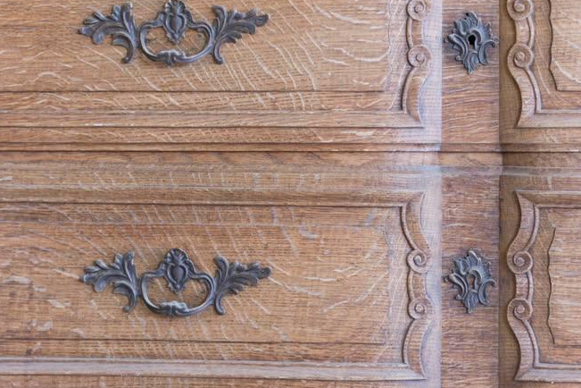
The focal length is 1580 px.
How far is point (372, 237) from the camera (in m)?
1.53
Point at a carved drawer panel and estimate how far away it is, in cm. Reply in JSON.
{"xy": [166, 280], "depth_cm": 154.2}
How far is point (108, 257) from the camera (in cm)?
154.4
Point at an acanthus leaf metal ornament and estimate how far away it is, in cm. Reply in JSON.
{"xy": [173, 282], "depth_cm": 154.1}
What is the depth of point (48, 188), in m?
1.54
